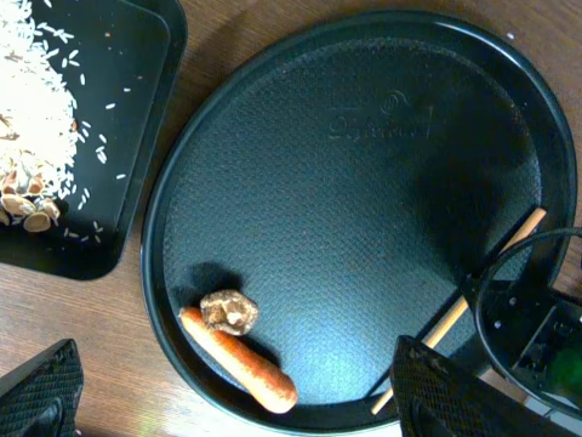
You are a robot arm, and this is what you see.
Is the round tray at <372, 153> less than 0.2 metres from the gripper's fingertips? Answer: no
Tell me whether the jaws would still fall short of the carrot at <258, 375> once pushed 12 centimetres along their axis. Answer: yes
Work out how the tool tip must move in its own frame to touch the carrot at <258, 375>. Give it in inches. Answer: 0.7 to the right, then 7.5 down, then 6.6 forward
